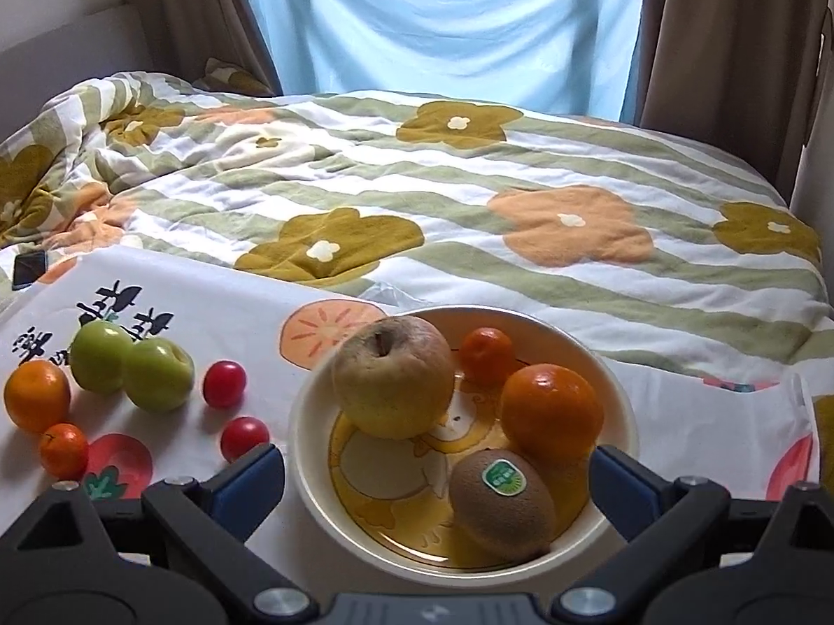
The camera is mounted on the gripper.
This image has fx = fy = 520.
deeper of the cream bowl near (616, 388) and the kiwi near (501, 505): the cream bowl
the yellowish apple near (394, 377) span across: 7.0cm
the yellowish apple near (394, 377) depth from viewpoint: 28.0cm
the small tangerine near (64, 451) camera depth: 28.3cm
